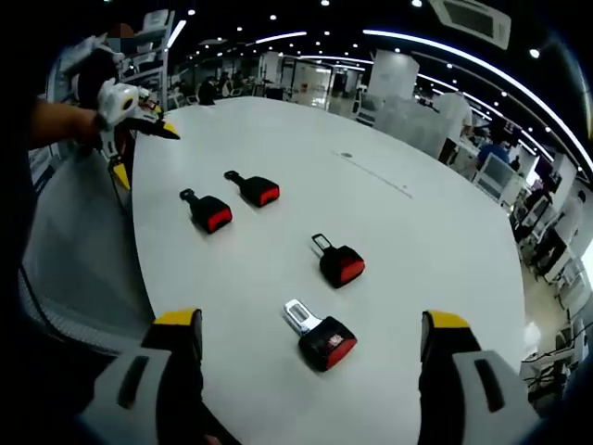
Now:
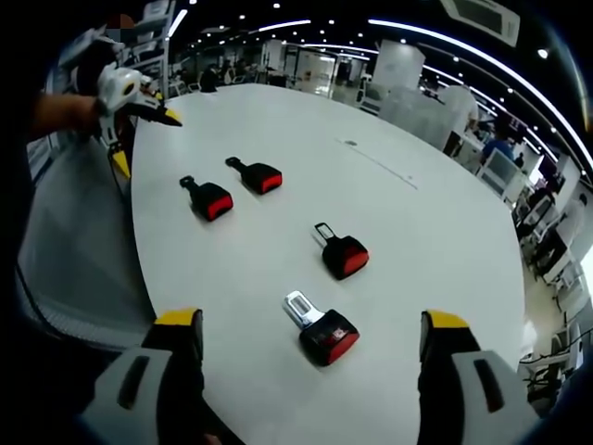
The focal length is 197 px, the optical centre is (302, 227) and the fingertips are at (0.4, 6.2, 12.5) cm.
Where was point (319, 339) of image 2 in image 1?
[317, 345]
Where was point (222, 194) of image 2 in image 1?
[222, 207]
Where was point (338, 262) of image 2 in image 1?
[335, 271]
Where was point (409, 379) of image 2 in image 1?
[407, 384]
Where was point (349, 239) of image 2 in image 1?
[345, 249]
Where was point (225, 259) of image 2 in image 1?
[225, 269]
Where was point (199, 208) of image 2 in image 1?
[199, 220]
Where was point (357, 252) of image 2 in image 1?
[353, 261]
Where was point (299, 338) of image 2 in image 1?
[298, 345]
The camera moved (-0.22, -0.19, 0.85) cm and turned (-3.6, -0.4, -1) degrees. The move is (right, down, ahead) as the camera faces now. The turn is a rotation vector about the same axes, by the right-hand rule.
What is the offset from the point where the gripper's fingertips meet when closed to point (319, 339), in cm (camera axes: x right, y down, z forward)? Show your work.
Match in image 1: (317, 345)
Lens distortion: too large to triangulate
Estimated depth ≈ 16.5 cm
Right of the camera ≈ 1.6 cm
Down from the camera ≈ 10.6 cm
From the fingertips = (right, down, depth) - fingertips = (1.6, 10.6, 16.5) - (0.4, 6.2, 12.5) = (1.2, 4.4, 4.0) cm
Between the fingers? no
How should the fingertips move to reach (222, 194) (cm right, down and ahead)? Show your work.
Match in image 1: (222, 207)
Lens distortion: small
Without the rotation = (222, 207) rotated by (3.6, 0.4, 1) degrees = (223, 193)
Disparity in x = 223 - 222 = 1 px, too small to triangulate
Estimated depth ≈ 27.6 cm
Right of the camera ≈ -12.0 cm
Down from the camera ≈ -5.0 cm
From the fingertips = (right, down, depth) - fingertips = (-12.0, -5.0, 27.6) - (0.4, 6.2, 12.5) = (-12.4, -11.2, 15.1) cm
Between the fingers? no
